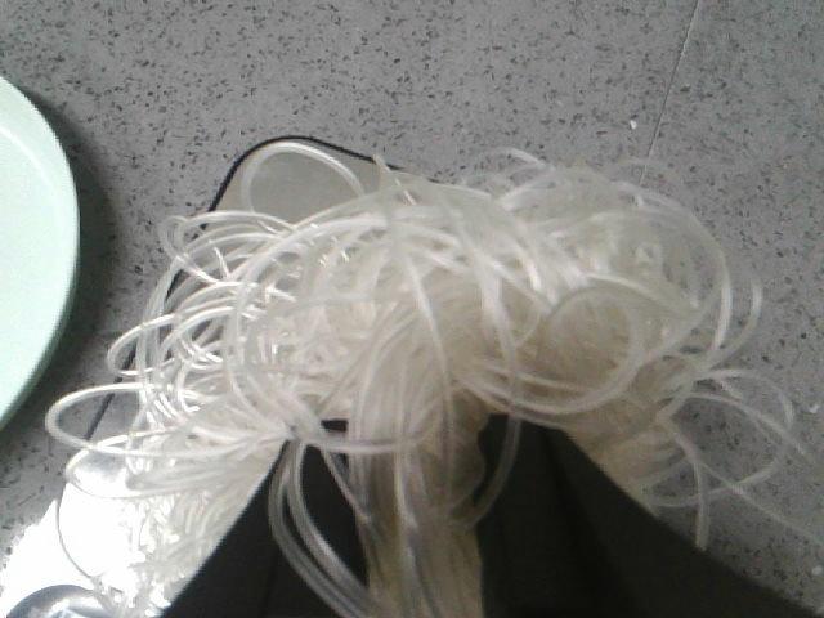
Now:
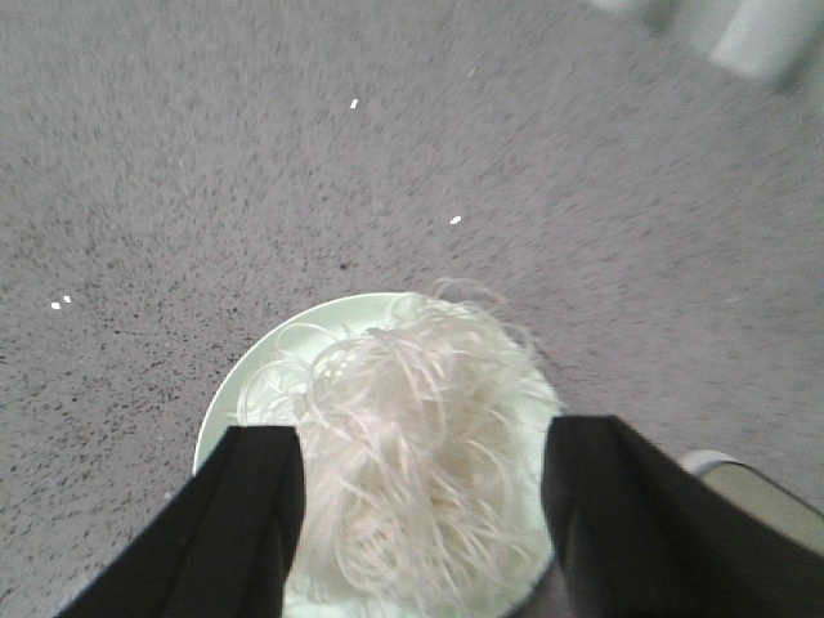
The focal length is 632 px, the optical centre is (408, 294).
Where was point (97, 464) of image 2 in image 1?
out of view
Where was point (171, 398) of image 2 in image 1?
out of view
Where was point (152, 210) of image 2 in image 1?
out of view
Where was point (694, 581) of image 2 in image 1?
on the gripper
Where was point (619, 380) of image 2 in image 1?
[185, 86]
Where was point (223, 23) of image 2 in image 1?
out of view
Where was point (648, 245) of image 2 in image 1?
out of view
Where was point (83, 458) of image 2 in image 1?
out of view
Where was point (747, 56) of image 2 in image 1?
out of view
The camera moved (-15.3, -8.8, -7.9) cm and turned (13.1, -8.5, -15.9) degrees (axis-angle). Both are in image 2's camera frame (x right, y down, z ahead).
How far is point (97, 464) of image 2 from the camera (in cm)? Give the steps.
Same point in image 1: out of view, so can't triangulate
Depth ≈ 32.3 cm
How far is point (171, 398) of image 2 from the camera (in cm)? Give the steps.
Same point in image 1: out of view, so can't triangulate
Depth ≈ 34.4 cm
